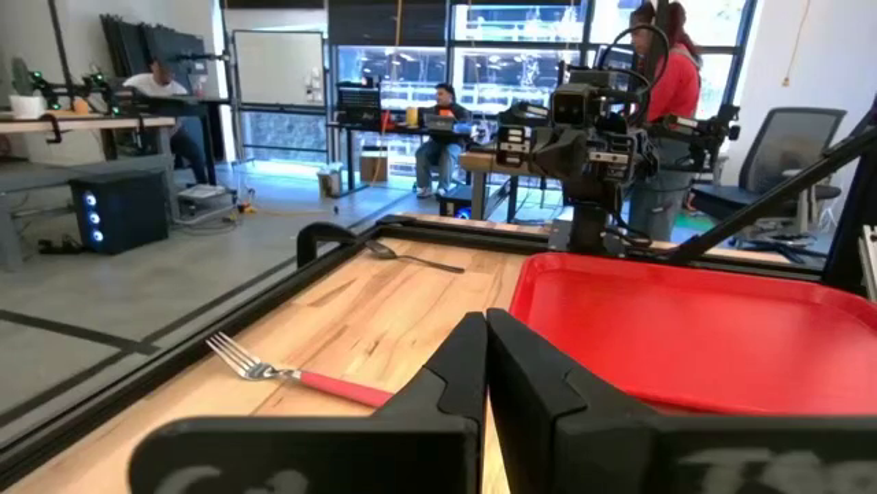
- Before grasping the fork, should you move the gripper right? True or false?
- False.
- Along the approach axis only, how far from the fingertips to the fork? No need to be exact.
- Around 25 centimetres.
